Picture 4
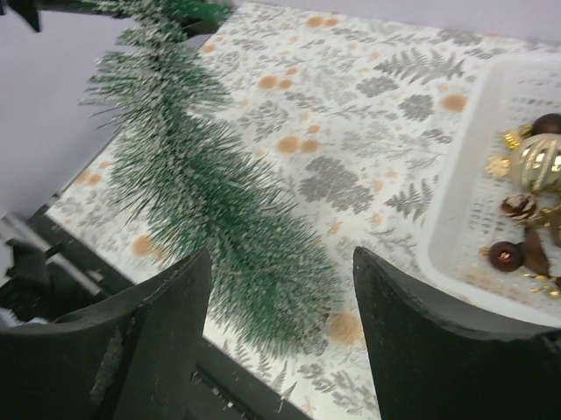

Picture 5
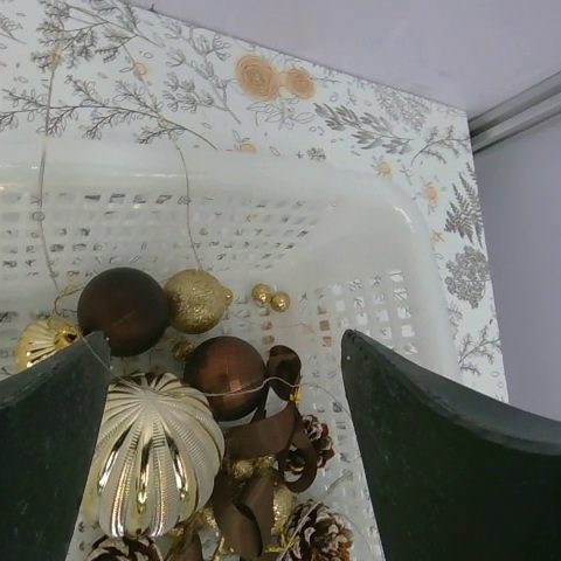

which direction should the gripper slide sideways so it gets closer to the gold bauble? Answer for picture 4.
right
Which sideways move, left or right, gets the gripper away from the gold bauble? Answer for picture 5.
right
